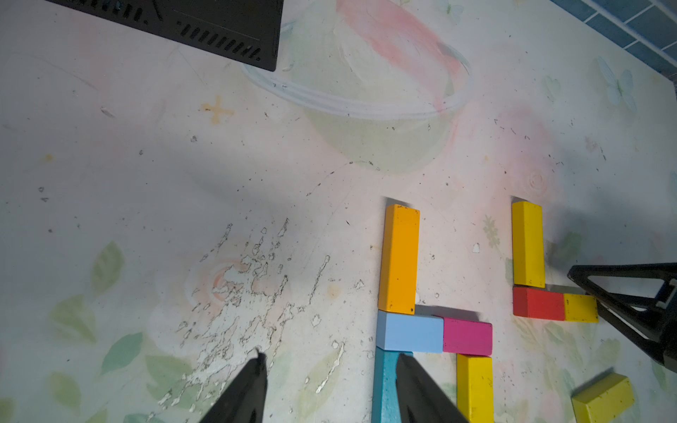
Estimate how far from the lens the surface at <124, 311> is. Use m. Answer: It's roughly 0.158m from the lens.
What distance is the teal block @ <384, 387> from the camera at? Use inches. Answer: Somewhere near 7.6in.
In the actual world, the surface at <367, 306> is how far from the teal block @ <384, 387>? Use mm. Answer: They're about 60mm apart.
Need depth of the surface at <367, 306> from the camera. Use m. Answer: I'd estimate 0.211m.
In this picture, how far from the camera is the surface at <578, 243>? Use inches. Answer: Around 12.4in.
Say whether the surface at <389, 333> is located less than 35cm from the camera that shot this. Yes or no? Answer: Yes
